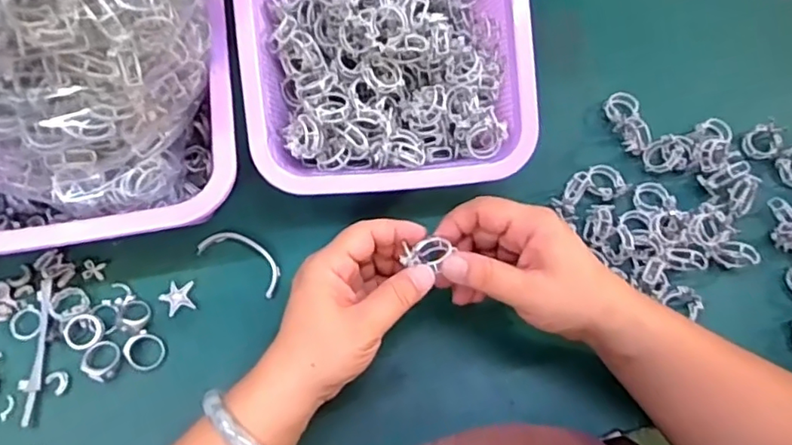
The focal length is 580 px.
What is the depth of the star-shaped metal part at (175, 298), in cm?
40.7
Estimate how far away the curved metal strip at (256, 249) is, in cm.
41.7
